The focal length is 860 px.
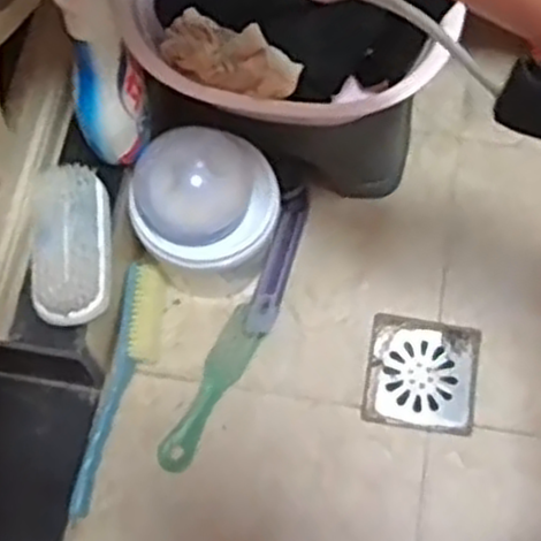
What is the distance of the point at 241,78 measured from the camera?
63.1cm

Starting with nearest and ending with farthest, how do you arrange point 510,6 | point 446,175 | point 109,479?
point 510,6, point 109,479, point 446,175

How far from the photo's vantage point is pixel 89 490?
2.528ft

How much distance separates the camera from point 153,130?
729mm

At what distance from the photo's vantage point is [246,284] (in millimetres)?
830

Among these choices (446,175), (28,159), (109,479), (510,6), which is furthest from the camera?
(446,175)

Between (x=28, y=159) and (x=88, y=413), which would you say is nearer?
(x=28, y=159)

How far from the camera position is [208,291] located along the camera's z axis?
2.723 feet

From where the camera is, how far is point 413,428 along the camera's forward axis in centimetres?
79.4

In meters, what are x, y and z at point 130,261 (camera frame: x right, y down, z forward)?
(-0.128, -0.008, 0.801)

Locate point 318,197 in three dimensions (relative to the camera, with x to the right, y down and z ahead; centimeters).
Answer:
(4.8, -7.4, 86.2)

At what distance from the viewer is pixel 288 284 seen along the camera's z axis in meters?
0.841

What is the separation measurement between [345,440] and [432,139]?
325mm

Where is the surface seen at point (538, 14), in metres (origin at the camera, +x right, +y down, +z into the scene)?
(0.109, -0.105, 0.342)

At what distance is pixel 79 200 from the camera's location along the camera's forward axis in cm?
67.9

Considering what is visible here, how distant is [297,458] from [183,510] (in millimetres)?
111

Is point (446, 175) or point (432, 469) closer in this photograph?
point (432, 469)

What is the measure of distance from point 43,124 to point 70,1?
0.472 feet

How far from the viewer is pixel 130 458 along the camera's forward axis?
782 mm

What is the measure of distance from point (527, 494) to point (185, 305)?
367 millimetres

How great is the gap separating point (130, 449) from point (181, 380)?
0.253ft

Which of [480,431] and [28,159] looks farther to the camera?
[480,431]

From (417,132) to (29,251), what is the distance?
429 millimetres
